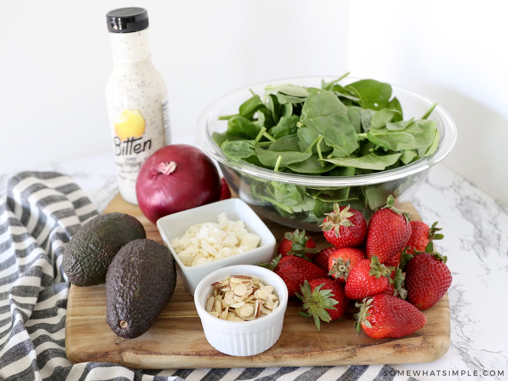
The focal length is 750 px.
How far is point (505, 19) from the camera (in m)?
0.753
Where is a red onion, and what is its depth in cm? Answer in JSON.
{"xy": [176, 180], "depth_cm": 75.8}
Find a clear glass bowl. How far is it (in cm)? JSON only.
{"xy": [322, 186], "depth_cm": 68.4}
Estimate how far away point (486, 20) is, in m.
0.778
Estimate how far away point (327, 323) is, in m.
0.662
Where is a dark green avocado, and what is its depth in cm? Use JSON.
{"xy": [138, 287], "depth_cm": 63.3}
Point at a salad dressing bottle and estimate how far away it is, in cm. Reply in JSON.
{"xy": [134, 97], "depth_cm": 76.9}
